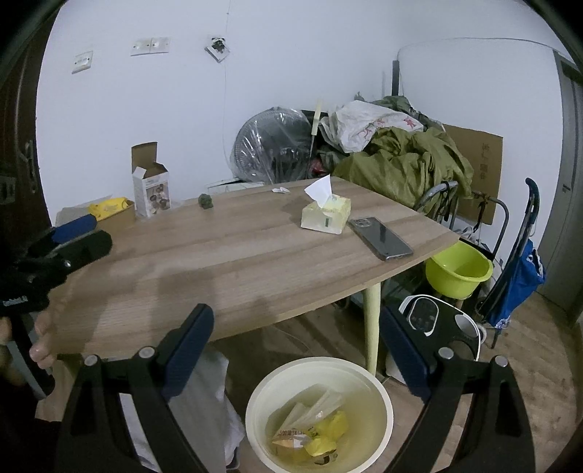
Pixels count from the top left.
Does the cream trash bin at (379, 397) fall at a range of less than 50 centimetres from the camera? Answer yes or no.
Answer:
Yes.
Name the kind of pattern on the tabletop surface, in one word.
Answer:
woodgrain
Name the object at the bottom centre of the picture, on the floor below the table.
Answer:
trash bin
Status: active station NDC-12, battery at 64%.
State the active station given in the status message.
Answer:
NDC-12
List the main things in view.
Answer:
table, tissue box, bin, carton, plastic-wrapped object, green cloth, yellow-green basin
